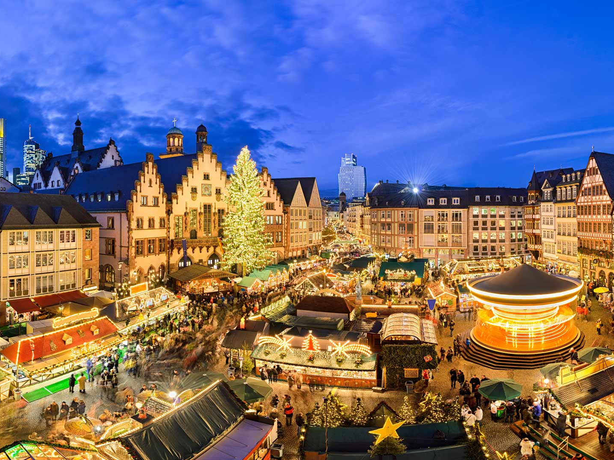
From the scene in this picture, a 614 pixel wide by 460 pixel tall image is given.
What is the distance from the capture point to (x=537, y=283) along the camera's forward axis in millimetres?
24096

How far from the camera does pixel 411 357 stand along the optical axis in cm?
2033

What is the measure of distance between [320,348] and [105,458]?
13.1m

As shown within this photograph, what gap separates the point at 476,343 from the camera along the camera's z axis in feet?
82.1

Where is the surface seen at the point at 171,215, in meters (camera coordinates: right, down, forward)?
(-14.10, -1.48, 47.59)

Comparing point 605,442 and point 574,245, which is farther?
point 574,245

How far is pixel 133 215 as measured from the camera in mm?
43673

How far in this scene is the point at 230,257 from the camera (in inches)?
1869

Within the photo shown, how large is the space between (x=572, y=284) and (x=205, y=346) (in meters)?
22.2

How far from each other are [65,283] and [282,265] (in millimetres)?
21070

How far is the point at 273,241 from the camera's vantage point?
58.1 metres

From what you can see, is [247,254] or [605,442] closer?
[605,442]

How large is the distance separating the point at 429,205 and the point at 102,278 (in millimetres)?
44131

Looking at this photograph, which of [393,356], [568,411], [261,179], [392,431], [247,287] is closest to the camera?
[392,431]

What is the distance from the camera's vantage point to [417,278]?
43.8 m

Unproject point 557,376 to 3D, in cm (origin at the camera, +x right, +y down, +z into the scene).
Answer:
(987, 577, 1668)

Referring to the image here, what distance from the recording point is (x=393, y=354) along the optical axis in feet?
67.3

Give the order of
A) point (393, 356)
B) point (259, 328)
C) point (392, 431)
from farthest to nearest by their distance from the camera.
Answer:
point (259, 328)
point (393, 356)
point (392, 431)

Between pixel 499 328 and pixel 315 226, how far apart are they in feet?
146

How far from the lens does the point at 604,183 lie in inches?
1693

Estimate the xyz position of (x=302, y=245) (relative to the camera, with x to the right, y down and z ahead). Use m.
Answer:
(-0.50, 2.32, 63.93)

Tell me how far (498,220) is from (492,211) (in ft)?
5.34

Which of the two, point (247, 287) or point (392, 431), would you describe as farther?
point (247, 287)
